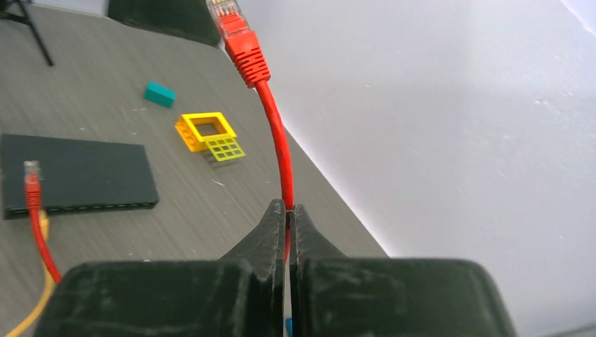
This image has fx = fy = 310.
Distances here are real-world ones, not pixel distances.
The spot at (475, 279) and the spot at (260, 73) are 12 centimetres apart.
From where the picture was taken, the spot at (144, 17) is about 18 centimetres away.
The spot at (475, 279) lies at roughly 3 centimetres from the camera.
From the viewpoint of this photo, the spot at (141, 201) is 40 centimetres away.
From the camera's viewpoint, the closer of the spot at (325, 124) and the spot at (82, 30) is the spot at (82, 30).
